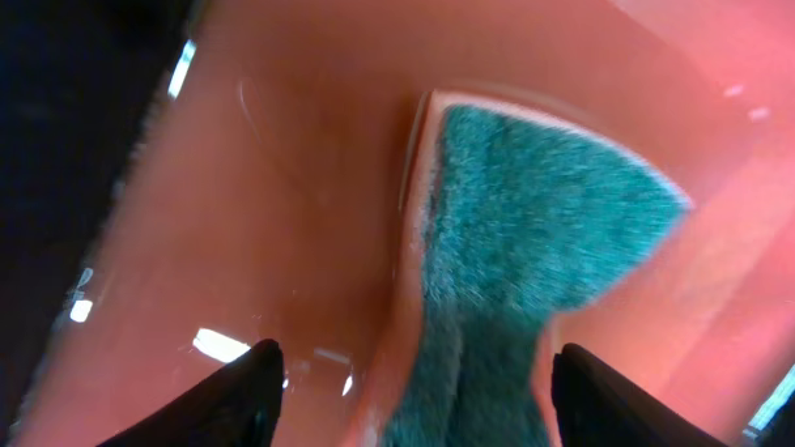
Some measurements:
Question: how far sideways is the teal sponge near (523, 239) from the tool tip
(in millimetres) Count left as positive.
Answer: -24

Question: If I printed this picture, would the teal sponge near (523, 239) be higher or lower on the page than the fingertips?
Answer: higher

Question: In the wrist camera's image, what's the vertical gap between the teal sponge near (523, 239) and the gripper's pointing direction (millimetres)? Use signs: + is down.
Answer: -25

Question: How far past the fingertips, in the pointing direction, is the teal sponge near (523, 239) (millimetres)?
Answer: 13

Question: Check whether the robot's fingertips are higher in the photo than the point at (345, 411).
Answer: yes

